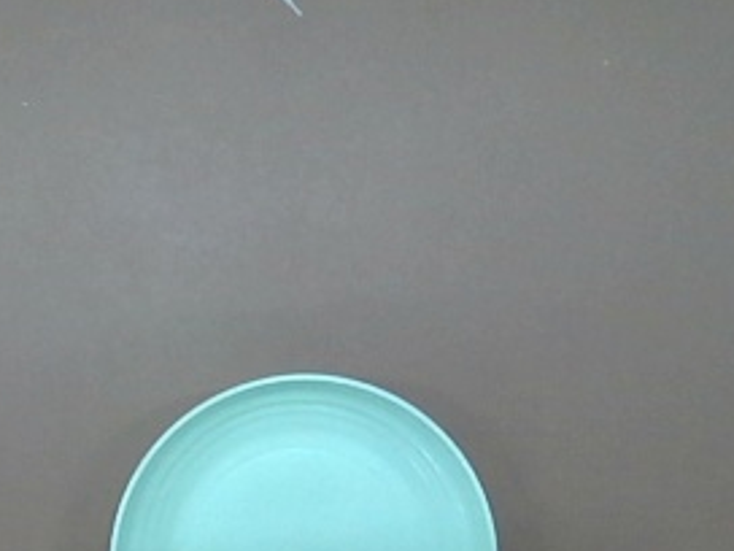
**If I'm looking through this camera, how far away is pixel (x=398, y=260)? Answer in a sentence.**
Seen from the camera, pixel (x=398, y=260) lies at a depth of 56.5cm.

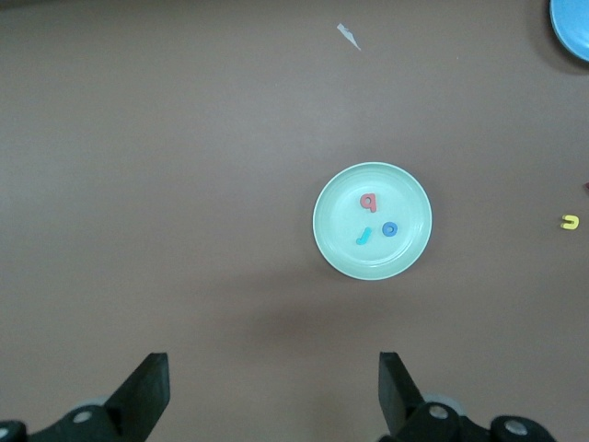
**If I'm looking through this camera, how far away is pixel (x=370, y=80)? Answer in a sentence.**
Seen from the camera, pixel (x=370, y=80) lies at a depth of 59.1cm.

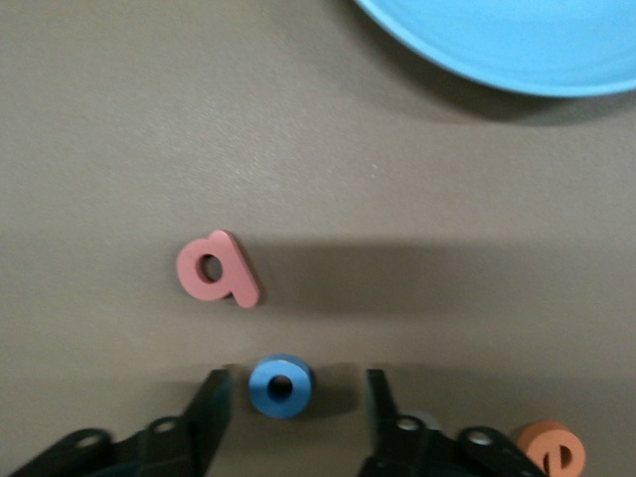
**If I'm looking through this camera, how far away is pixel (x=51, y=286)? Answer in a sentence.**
Seen from the camera, pixel (x=51, y=286) lies at a depth of 15.6cm.

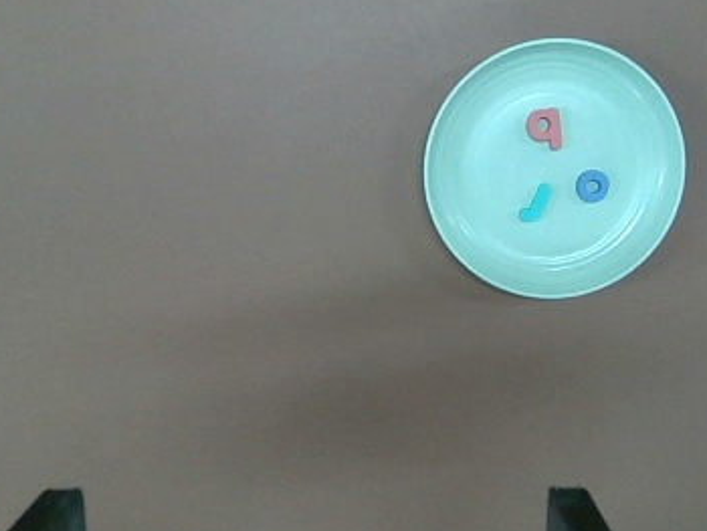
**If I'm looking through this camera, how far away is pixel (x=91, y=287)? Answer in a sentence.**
Seen from the camera, pixel (x=91, y=287) lies at a depth of 64.7cm.

